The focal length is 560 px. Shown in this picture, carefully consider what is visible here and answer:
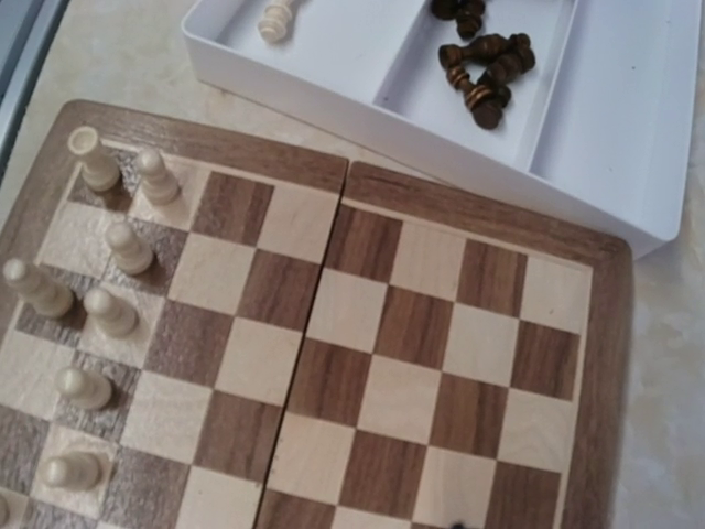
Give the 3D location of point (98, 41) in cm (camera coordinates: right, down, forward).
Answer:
(-14.2, -12.8, 29.4)

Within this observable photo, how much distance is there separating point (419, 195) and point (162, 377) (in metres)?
0.135

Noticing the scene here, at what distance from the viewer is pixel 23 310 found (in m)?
0.216

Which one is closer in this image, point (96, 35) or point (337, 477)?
point (337, 477)

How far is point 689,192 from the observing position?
0.303m

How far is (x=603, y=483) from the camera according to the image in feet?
0.717

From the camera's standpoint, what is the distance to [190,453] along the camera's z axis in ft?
0.673

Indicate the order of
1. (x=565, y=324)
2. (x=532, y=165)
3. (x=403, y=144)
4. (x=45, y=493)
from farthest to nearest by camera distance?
(x=532, y=165)
(x=403, y=144)
(x=565, y=324)
(x=45, y=493)

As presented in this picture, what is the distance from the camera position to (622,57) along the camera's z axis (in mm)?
329

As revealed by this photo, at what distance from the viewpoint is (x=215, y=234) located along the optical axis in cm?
23.6

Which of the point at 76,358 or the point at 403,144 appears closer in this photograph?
the point at 76,358

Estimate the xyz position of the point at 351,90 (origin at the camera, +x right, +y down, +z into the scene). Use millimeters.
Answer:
(3, -93, 294)

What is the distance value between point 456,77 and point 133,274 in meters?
0.196

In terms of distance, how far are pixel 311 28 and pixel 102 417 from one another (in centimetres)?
23.2

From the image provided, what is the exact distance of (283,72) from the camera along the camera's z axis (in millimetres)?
254

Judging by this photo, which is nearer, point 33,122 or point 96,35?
point 33,122

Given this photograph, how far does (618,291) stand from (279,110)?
19.1 cm

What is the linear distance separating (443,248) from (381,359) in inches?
2.24

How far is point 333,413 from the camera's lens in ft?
0.710

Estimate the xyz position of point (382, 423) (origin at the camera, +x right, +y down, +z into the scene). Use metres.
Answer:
(0.014, 0.063, 0.217)

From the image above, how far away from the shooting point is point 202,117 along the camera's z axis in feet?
0.930

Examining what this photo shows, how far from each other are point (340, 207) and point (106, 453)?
0.141 metres

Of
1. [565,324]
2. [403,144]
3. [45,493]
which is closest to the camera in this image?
[45,493]
